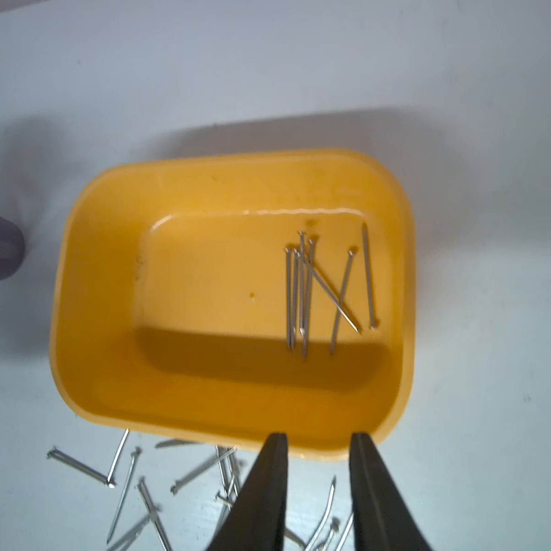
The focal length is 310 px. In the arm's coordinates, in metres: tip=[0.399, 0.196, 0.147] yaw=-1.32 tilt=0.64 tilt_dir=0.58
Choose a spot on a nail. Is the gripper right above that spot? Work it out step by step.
Nail: pixel (350, 251)
Spot straight below the gripper: (361, 374)
Offset right in the picture ≈ -0.006 m
Offset up in the picture ≈ 0.084 m
Picture right, in the arm's axes = (cos(yaw), sin(yaw)) = (cos(-1.32), sin(-1.32)) = (0.248, -0.969)
Picture up, in the arm's axes = (-sin(yaw), cos(yaw)) = (0.969, 0.248)
Move = offset right * picture right + offset up * picture up = -0.006 * (0.248, -0.969) + 0.084 * (0.969, 0.248) = (0.080, 0.027) m
Target = tip + move = (0.399, 0.196) + (0.080, 0.027) = (0.479, 0.223) m
Distance to move = sqrt(0.080^2 + 0.027^2) = 0.084 m
Lined up (within 0.02 m)? 0.084 >= 0.02, so no
